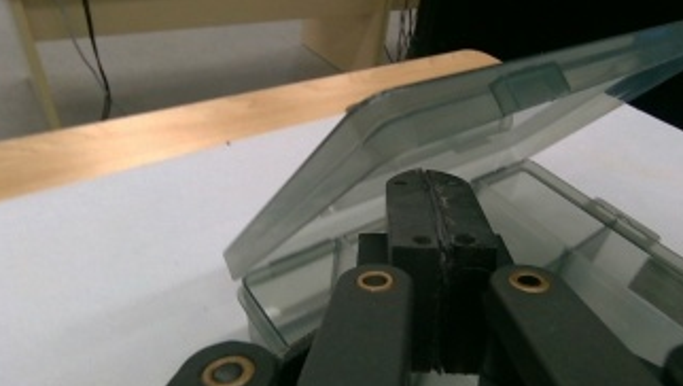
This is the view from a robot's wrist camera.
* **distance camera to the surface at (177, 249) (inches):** 10.0
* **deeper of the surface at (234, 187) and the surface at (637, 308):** surface at (234, 187)
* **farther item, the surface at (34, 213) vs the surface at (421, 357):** surface at (34, 213)
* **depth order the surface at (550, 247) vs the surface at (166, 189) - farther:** surface at (166, 189)
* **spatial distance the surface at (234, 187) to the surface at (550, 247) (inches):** 7.5
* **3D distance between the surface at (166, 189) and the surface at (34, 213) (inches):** 2.7
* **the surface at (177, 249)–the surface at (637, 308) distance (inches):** 9.1
